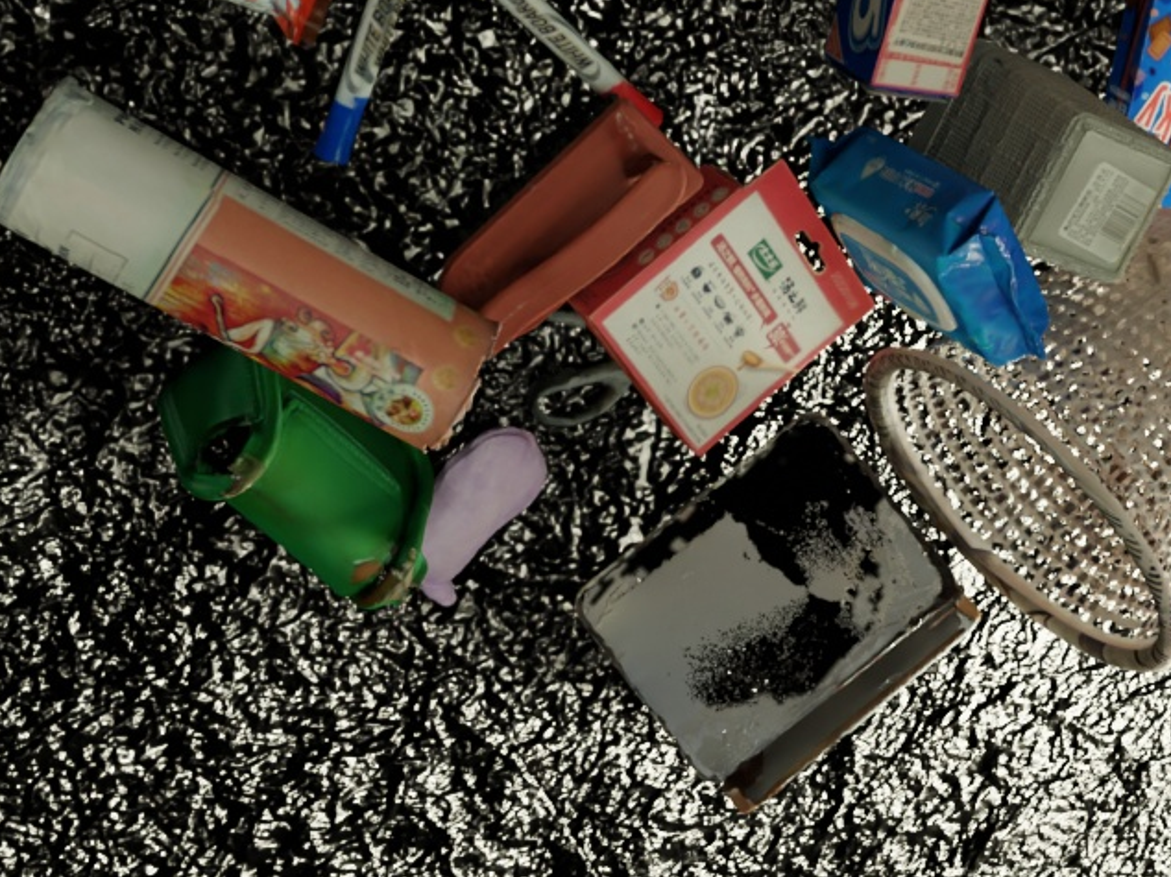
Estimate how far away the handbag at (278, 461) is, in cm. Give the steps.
Edges: (156, 405), (421, 546)
Physical size: about 14.2 cm
Apparent size = sqrt((421 - 156)^2 + (546 - 405)^2) = 300 px
Focal length: about 1690 px
Distance from the camera = focal length * physical size / apparent size = 1690 * 14.2 / 300 = 80.0 cm
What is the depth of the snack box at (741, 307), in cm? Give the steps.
Edges: (628, 377), (818, 212)
Physical size: about 13.1 cm
Apparent size = sqrt((818 - 628)^2 + (377 - 212)^2) = 252 px
Distance from the camera = focal length * physical size / apparent size = 1690 * 13.1 / 252 = 87.9 cm
